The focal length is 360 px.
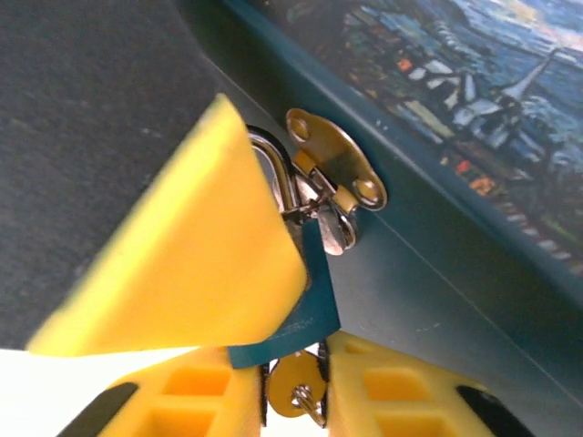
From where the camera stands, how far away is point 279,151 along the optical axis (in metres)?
0.08

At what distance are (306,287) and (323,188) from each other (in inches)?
0.89

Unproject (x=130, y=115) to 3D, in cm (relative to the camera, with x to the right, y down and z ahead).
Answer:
(-1.7, -1.1, 3.7)

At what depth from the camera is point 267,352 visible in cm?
6.9

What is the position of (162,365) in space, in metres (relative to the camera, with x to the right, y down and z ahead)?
(-0.025, 0.029, 0.071)

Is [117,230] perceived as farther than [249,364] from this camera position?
No

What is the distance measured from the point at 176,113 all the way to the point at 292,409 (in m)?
0.07

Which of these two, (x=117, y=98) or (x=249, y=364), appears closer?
(x=117, y=98)

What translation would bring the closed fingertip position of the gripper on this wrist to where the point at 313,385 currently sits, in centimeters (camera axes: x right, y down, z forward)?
(0.4, 0.3, -1.6)

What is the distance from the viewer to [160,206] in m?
0.04

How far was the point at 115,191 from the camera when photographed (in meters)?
0.04

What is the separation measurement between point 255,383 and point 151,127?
0.05 metres

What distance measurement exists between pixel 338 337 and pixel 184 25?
0.07m

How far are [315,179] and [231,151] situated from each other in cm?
4.0

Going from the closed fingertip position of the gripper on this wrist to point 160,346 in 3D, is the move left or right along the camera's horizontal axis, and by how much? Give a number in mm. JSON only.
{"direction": "left", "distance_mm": 17}

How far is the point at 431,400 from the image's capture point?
0.06m

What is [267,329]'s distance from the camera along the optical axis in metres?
0.07

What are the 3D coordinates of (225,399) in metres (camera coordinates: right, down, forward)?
(-0.011, 0.031, 0.060)

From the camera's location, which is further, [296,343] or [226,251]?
[296,343]

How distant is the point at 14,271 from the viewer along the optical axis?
3.3 cm

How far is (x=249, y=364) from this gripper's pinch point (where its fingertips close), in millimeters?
26

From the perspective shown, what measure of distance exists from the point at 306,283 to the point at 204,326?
0.03 meters

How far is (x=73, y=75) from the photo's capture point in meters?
0.04

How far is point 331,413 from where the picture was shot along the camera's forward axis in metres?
0.07
